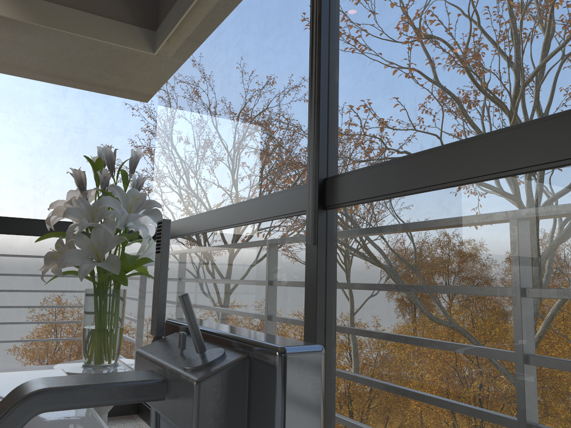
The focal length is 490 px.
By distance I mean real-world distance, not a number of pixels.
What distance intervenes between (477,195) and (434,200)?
0.73 ft

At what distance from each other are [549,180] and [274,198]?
14.9 metres

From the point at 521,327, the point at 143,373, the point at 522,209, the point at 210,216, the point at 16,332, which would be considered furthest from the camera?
the point at 16,332

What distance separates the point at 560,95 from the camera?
239 centimetres

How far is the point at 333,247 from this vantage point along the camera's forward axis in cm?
457

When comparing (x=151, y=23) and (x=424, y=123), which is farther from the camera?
(x=151, y=23)

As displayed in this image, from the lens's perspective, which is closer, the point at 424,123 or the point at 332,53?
the point at 424,123

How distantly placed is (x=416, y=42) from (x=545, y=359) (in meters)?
2.36

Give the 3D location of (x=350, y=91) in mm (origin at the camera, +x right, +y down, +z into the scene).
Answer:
(409, -740, 3116)

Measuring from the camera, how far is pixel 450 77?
2.72 meters

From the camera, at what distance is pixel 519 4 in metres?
11.6

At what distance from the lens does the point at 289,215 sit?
1588 millimetres

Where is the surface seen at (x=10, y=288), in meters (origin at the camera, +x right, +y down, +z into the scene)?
(-2.54, 0.73, 4.58)

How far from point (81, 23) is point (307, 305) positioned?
94.2 inches

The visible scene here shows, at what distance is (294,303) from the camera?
3103 millimetres

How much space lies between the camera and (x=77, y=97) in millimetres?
5403

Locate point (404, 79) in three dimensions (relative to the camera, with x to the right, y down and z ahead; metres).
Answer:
(0.70, -0.76, 2.91)

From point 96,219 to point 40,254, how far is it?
3.62m

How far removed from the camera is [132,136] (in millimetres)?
5646

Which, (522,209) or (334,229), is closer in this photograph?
(522,209)

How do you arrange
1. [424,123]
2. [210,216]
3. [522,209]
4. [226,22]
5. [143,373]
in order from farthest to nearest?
[226,22] > [522,209] > [424,123] > [210,216] > [143,373]

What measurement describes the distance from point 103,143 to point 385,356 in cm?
4556

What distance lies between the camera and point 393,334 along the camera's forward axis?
4111 mm
